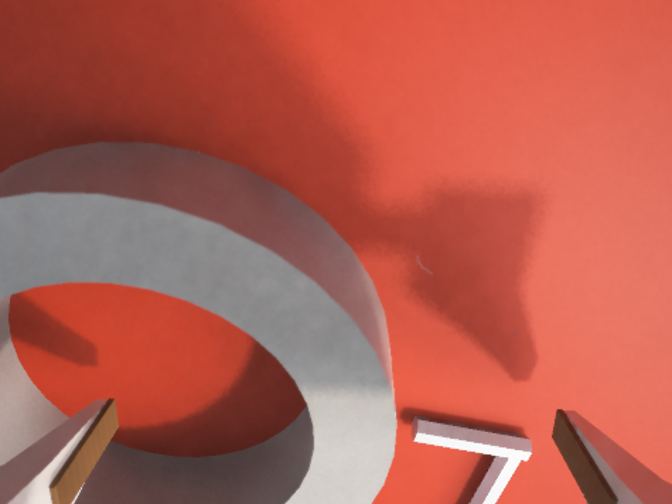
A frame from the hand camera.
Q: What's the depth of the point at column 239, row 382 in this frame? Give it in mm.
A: Around 135 millimeters.
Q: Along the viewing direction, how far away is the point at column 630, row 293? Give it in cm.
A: Roughly 11.8 centimeters from the viewpoint.
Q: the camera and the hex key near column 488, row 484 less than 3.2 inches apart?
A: No.
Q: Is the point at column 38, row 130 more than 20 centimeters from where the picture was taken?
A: No.
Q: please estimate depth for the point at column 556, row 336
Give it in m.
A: Depth: 0.125 meters.
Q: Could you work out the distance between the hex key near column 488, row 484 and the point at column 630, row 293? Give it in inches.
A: Around 2.6 inches, point to point.
